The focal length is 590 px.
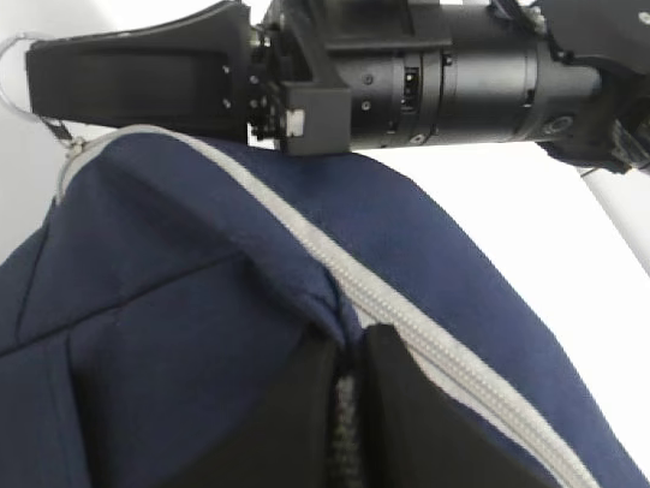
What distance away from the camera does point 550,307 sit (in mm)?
545

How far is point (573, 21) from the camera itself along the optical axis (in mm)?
209

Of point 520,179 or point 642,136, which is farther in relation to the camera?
point 520,179

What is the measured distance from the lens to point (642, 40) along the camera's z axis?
20.9cm

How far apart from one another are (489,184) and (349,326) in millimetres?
492

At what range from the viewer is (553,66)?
20.7 centimetres

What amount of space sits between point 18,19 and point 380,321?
1.161ft

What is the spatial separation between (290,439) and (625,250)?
27.11 inches

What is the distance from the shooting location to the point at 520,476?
67mm

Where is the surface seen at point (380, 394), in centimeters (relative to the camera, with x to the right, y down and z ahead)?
(0.8, 2.3, 8.9)

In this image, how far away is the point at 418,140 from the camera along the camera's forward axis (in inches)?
8.29

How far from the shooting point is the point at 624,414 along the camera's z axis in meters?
0.539

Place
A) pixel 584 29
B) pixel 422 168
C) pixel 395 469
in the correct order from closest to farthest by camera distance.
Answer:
pixel 395 469
pixel 584 29
pixel 422 168

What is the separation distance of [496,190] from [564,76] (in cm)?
37.6

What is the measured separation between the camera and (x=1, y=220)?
313mm

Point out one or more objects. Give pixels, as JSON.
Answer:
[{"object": "zipper", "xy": [440, 346]}]

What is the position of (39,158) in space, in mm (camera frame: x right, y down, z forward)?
(-160, -48, 338)

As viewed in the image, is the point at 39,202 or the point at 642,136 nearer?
the point at 642,136
